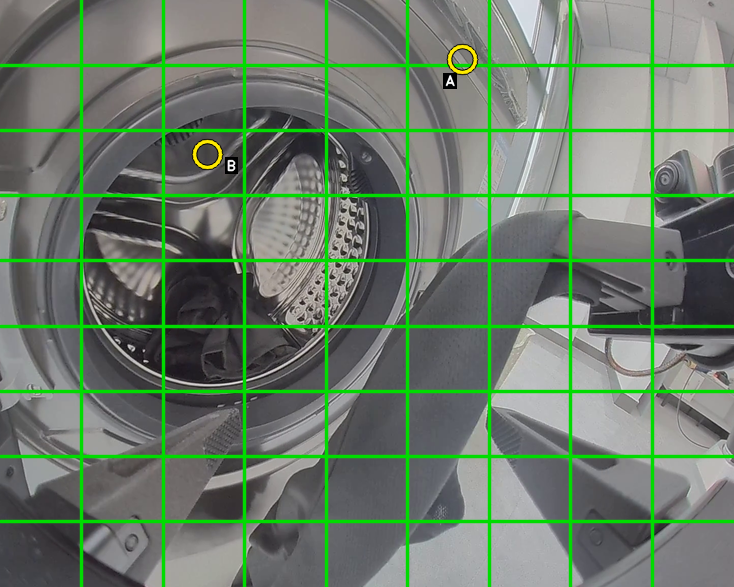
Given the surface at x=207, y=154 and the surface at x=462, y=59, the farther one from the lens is the surface at x=207, y=154.
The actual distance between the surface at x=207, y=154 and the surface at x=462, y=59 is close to 14.6 inches.
